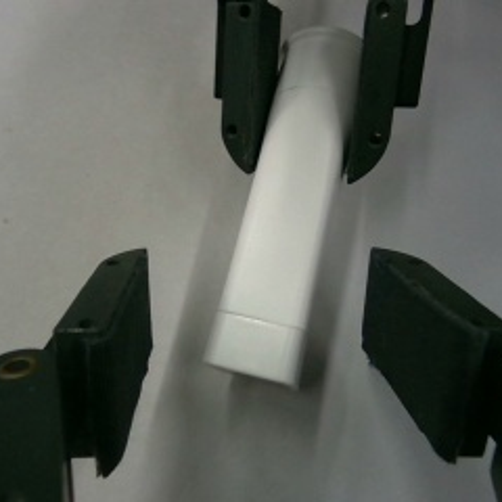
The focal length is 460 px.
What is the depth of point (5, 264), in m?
0.14
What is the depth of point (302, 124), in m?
0.11
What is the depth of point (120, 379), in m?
0.07
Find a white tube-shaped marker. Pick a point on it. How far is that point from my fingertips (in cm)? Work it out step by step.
Where the fingertips would meet: pixel (260, 281), depth ≈ 11.4 cm
White tube-shaped marker: pixel (256, 339), depth ≈ 9.7 cm
Ahead = object depth - fingertip depth = 9.7 - 11.4 = -1.7 cm
Right of the fingertips ≈ -0.2 cm
Down from the fingertips ≈ 1.1 cm
Distance = √(ahead² + right² + down²) = √((-1.7)² + (-0.2)² + 1.1²) = 2.0 cm
